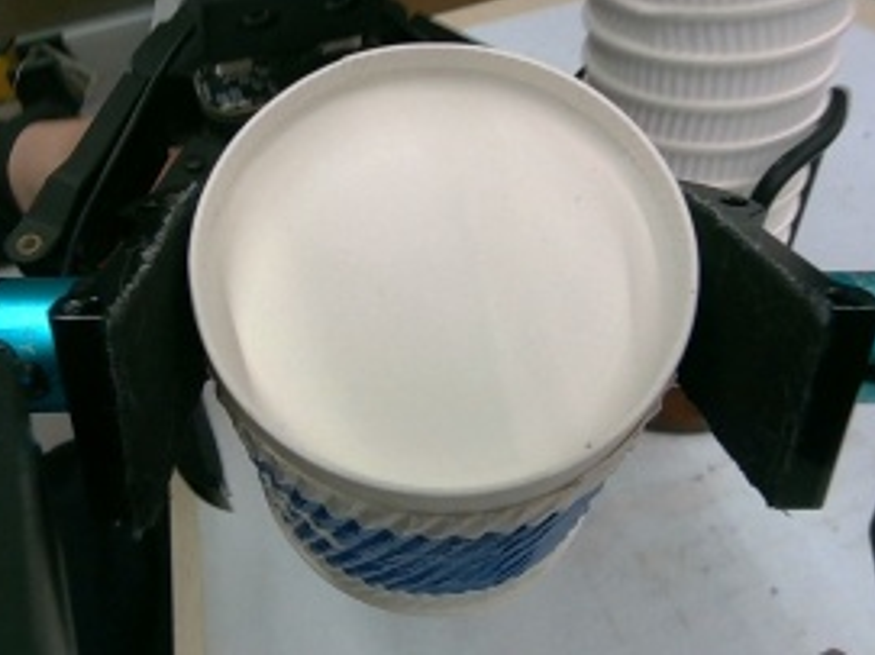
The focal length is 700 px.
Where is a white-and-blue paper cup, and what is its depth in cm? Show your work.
Pixel: (440, 262)
Edges: (231, 411), (683, 210)
Apparent size = sqrt((683 - 231)**2 + (411 - 210)**2) = 495 px
Physical size ~ 6.2 cm
Distance = focal length * physical size / apparent size = 700 * 6.2 / 495 = 8.8 cm
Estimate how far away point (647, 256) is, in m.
0.09
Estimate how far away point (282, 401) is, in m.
0.08
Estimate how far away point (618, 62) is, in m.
0.22
